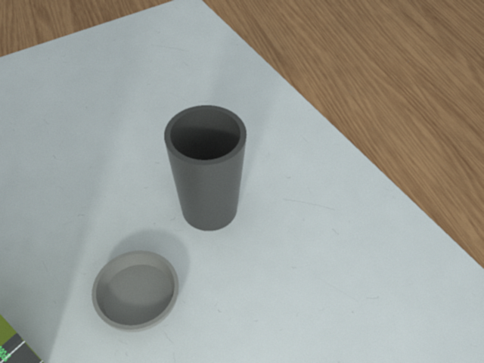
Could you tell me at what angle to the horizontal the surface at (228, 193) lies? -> 86°.
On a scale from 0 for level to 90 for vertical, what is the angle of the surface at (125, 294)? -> 0°.
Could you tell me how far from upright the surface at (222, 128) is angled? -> 3°.
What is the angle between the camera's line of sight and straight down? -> 38°.
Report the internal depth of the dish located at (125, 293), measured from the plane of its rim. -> 1.0 centimeters.
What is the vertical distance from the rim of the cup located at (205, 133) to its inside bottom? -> 7.3 centimeters.
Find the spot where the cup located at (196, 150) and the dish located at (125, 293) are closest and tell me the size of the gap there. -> 3.3 centimeters.
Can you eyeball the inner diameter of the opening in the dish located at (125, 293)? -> 4.6 centimeters.
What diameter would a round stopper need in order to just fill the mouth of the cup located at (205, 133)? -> 4.1 centimeters.
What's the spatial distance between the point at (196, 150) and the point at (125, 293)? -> 10.0 centimeters.
